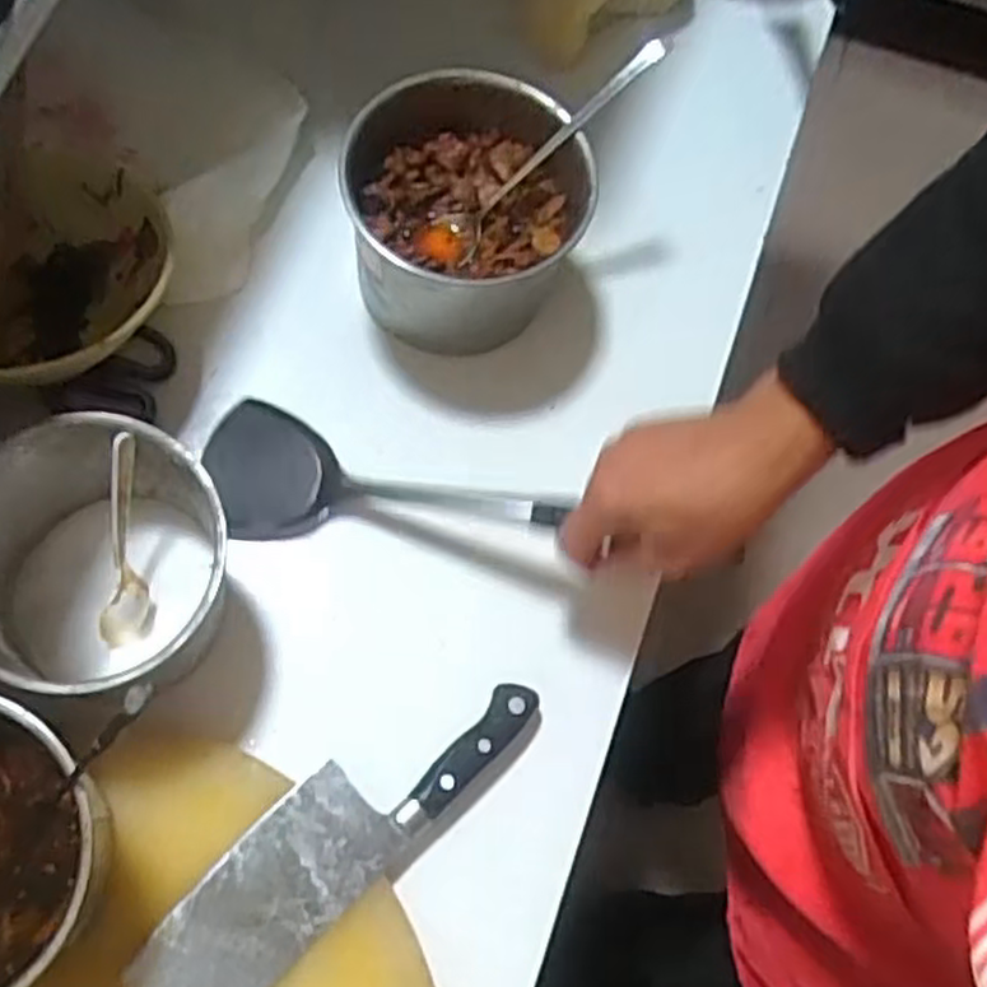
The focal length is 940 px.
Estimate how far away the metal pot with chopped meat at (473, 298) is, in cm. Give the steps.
Edge pixels: (466, 69), (466, 356)
Physical span ≈ 19.1 cm
Span in the image = 356 - 69 = 287 px
Depth = focal length · physical span / span in the image = 940 · 19.1 / 287 = 62.6 cm
